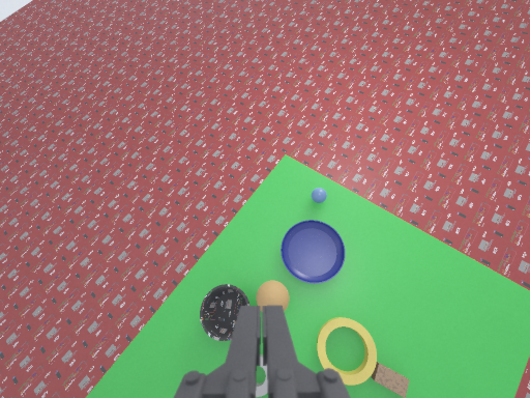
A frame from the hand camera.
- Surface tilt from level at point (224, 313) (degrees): 0 degrees
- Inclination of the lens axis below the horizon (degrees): 65 degrees
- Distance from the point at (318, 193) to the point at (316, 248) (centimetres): 12.6 centimeters
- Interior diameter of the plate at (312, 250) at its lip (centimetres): 13.5 centimeters
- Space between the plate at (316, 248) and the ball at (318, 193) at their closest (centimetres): 4.5 centimeters
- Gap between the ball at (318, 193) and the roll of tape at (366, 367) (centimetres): 24.5 centimeters
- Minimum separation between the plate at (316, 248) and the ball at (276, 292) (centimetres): 2.9 centimeters
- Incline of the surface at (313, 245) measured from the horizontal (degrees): 0 degrees
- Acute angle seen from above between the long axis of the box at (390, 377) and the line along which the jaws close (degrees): 27 degrees
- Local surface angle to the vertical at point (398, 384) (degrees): 90 degrees
